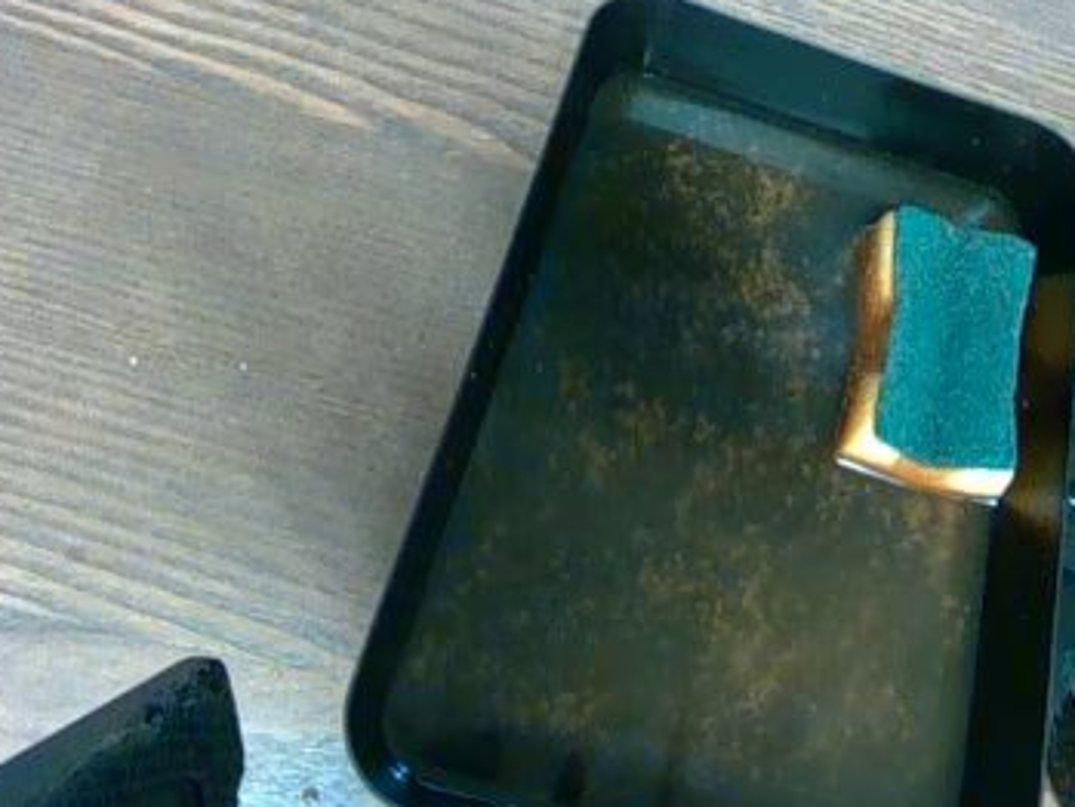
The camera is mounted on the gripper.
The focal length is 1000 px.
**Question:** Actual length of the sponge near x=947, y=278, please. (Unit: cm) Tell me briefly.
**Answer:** The physical length of the sponge near x=947, y=278 comes to roughly 9.1 centimetres.

